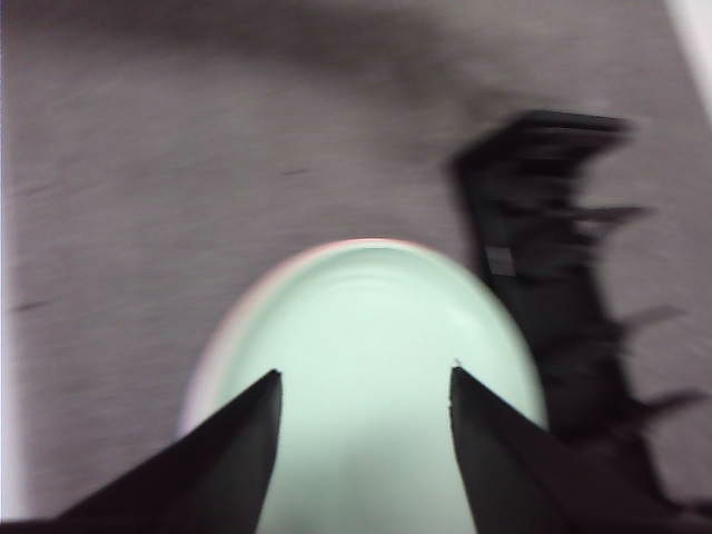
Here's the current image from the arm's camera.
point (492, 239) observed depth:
14 inches
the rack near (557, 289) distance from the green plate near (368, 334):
7 inches
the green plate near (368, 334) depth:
12 inches
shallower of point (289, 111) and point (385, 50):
Point (289, 111)
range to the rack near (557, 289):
15 inches
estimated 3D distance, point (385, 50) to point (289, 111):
4 inches
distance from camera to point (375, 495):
11 inches
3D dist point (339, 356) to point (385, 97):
8 inches
